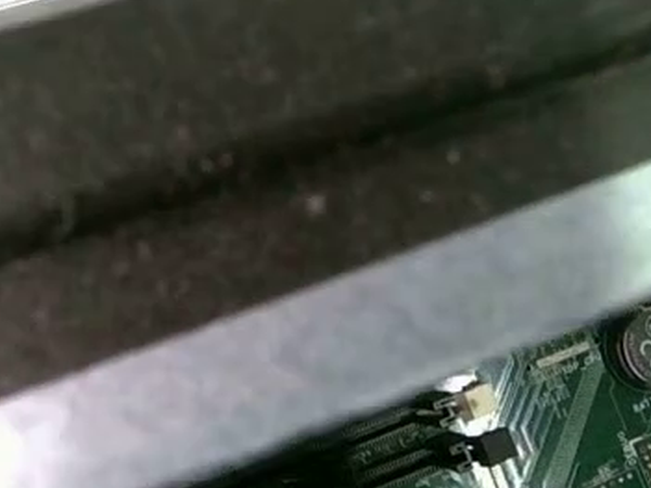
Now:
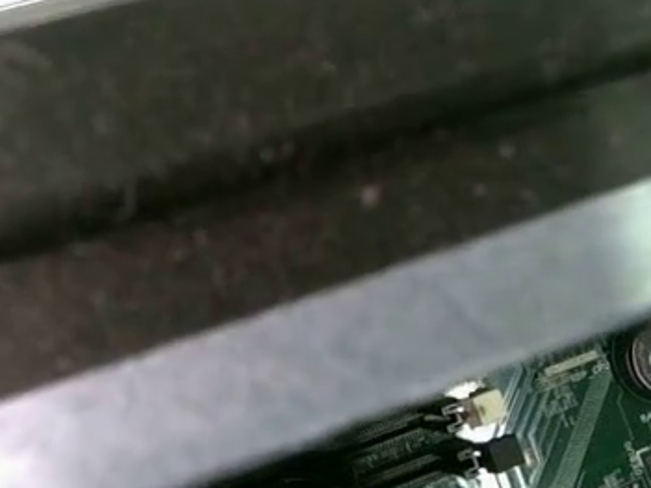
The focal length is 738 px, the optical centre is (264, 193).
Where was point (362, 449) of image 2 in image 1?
[357, 446]
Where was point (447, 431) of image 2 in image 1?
[440, 425]
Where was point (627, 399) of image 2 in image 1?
[620, 390]
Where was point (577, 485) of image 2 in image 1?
[571, 476]
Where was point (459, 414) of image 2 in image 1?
[451, 408]
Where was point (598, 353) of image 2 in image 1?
[589, 344]
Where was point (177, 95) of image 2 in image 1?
[115, 108]
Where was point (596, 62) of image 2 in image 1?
[542, 64]
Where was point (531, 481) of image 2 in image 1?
[524, 473]
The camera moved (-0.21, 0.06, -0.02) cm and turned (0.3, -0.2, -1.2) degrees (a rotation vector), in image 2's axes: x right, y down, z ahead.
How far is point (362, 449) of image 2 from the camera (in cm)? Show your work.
Same point in image 1: (357, 446)
Lens distortion: small
Without the rotation = (357, 446) rotated by (-0.3, 0.2, 1.2) degrees = (354, 452)
Shift in x = 354 - 362 = -8 px, too small to triangulate
Depth ≈ 17.0 cm
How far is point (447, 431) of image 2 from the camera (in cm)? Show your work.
Same point in image 1: (440, 425)
Lens distortion: small
Without the rotation = (440, 425) rotated by (-0.3, 0.2, 1.2) degrees = (438, 433)
Shift in x = 438 - 447 = -9 px, too small to triangulate
Depth ≈ 16.7 cm
